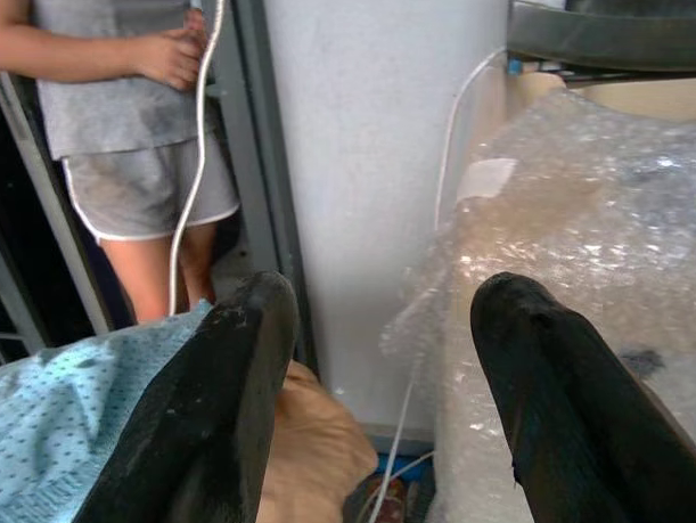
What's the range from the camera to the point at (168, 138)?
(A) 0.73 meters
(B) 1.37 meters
(A) 0.73 meters
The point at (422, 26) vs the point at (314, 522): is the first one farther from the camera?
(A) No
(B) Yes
(B) Yes
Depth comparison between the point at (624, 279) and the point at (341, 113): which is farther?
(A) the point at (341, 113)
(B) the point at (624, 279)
(A) the point at (341, 113)
